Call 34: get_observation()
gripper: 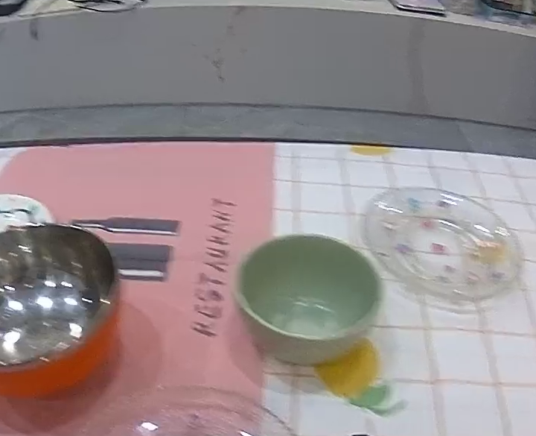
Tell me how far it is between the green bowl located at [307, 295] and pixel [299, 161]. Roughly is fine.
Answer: ~213 millimeters.
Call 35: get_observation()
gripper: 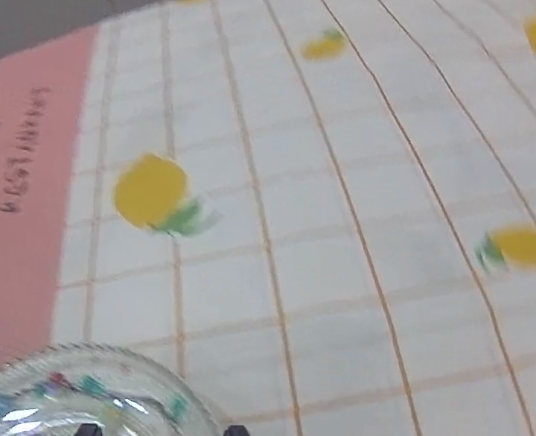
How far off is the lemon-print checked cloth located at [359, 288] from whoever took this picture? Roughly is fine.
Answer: ~263 millimeters.
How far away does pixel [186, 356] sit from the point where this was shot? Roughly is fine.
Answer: ~249 millimeters.
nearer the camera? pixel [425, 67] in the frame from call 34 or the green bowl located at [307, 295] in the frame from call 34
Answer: The green bowl located at [307, 295] in the frame from call 34.
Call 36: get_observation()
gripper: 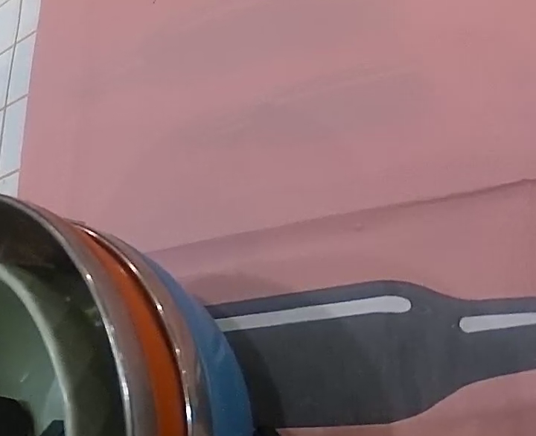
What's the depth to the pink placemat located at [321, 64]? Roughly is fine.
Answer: ~204 millimeters.
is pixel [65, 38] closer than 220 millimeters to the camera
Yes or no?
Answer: No.
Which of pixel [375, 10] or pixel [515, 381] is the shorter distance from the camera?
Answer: Pixel [515, 381].
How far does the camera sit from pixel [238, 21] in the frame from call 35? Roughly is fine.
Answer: ~475 millimeters.
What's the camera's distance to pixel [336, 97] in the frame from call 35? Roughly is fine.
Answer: ~372 millimeters.
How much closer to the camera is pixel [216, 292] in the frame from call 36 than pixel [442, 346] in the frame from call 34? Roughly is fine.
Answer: 187 millimeters.
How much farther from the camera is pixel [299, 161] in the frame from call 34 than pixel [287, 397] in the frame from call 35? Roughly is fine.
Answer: 346 millimeters.
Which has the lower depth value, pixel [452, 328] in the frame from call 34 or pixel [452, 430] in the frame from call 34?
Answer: Pixel [452, 430] in the frame from call 34.
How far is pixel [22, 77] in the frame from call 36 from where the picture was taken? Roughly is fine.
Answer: ~296 millimeters.
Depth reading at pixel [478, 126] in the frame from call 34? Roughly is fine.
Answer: ~1568 millimeters.
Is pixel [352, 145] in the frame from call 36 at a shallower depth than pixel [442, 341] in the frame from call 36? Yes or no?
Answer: No.
